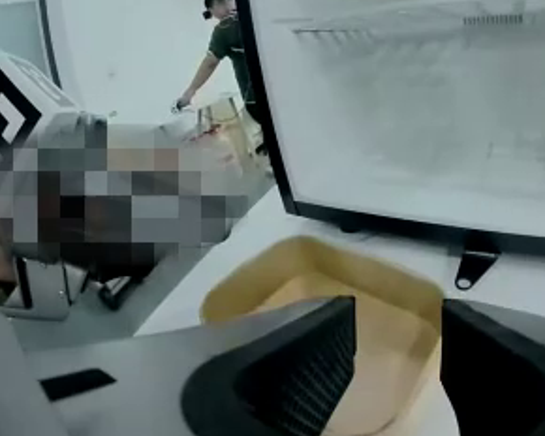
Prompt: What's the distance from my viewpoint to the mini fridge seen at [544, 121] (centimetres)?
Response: That's 22.6 cm.

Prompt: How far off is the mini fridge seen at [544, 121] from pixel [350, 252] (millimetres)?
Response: Somewhere around 301 mm.

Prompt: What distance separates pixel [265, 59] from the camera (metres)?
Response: Maybe 0.247 m.

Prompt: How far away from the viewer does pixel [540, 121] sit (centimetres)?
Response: It's 23.0 cm away.

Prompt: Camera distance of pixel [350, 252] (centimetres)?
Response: Pixel [350, 252] sits about 22.6 cm away.

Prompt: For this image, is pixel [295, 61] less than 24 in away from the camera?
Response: yes

